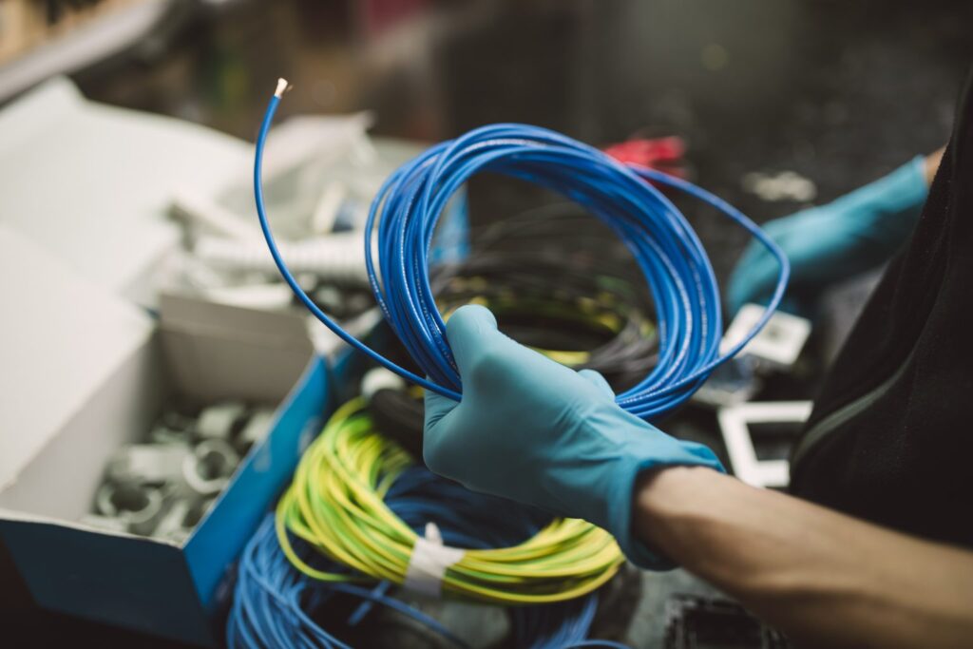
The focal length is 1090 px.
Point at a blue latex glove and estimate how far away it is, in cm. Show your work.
Position in the image: (545, 434)
Endpoints: (427, 393), (669, 563)
Span in the image = sqrt((669 - 427)**2 + (563 - 393)**2) = 296 px
Real span ~ 16.2 cm
Depth = focal length * real span / span in the image = 1090 * 16.2 / 296 = 59.7 cm
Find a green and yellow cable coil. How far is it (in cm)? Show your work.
Position in the image: (391, 543)
Endpoints: (291, 485), (606, 581)
Span in the image = sqrt((606 - 291)**2 + (581 - 485)**2) = 329 px
Real span ~ 21.7 cm
Depth = focal length * real span / span in the image = 1090 * 21.7 / 329 = 71.9 cm
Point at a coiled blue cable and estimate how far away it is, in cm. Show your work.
Position in the image: (573, 181)
Endpoints: (254, 194), (783, 291)
Span in the image = sqrt((783 - 254)**2 + (291 - 194)**2) = 538 px
Real span ~ 35.8 cm
Depth = focal length * real span / span in the image = 1090 * 35.8 / 538 = 72.5 cm
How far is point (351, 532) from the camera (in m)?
0.709
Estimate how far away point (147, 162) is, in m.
0.995
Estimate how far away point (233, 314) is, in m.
0.802
